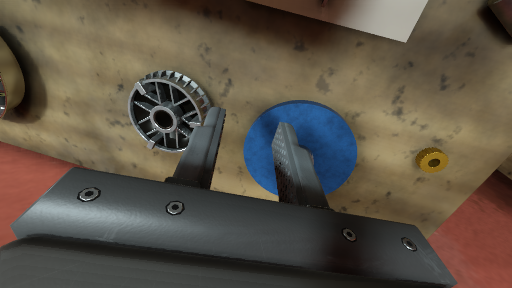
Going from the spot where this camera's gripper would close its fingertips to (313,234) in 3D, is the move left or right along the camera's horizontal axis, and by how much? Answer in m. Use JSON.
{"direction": "right", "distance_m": 0.020}

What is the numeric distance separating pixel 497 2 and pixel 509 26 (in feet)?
0.080

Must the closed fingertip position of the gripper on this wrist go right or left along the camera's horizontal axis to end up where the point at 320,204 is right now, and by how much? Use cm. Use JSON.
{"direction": "right", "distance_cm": 3.1}

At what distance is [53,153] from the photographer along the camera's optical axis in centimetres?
35.5

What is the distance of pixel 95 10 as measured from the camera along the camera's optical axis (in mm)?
239

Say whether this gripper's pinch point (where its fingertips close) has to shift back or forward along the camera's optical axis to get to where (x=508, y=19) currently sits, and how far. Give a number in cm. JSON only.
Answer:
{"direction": "forward", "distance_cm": 2.3}

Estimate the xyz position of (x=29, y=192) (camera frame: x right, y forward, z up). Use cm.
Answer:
(-31.2, 30.1, -6.7)

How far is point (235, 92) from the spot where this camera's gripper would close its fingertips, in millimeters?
117

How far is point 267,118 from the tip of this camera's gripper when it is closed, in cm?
10.1

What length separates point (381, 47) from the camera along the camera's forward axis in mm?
211

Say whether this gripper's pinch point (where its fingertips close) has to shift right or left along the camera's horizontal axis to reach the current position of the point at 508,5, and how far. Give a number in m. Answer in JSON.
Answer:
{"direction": "right", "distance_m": 0.199}

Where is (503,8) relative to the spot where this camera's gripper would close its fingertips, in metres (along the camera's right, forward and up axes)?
(0.199, 0.020, 0.095)

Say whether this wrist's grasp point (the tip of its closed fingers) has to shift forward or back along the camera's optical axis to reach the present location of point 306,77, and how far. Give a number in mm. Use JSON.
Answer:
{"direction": "forward", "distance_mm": 83}

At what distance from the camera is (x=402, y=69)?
8.55 inches

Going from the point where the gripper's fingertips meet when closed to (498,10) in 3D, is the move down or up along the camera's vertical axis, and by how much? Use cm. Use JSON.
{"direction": "up", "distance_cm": 9.5}

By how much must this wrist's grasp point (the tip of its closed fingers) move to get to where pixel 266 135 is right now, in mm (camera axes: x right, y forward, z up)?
(17, 108, -1)

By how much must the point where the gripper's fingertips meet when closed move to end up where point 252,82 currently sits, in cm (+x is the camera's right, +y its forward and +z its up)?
(0.0, 9.6, 5.8)

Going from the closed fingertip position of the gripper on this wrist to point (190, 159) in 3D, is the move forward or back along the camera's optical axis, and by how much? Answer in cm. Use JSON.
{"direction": "back", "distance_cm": 5.9}
